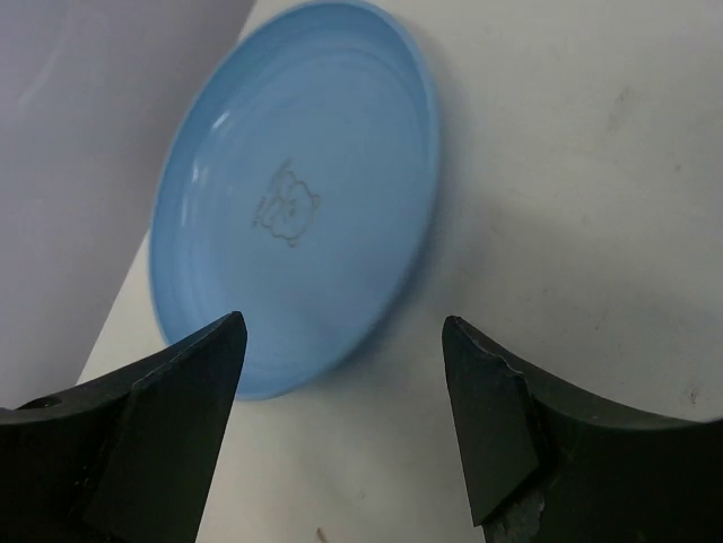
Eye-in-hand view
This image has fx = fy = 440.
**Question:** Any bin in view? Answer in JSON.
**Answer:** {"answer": false}

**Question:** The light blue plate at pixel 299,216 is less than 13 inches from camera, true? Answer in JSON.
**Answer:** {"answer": true}

